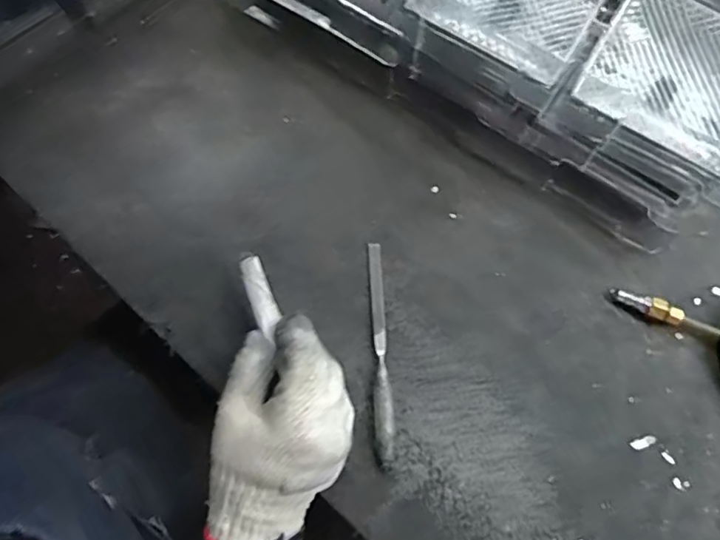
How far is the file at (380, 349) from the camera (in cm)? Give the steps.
Edge pixels: (375, 243), (386, 468)
Real span ≈ 18.1 cm
Span in pixels = √((386 − 375)² + (468 − 243)²) = 225 px
Focal length ≈ 570 px
Depth = focal length × real span / span in pixels = 570 × 18.1 / 225 = 45.9 cm
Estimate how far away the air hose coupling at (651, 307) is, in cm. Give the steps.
Edge pixels: (608, 293), (684, 318)
Real span ≈ 6.7 cm
Span in pixels = √((684 − 608)² + (318 − 293)²) = 80 px
Depth = focal length × real span / span in pixels = 570 × 6.7 / 80 = 47.7 cm
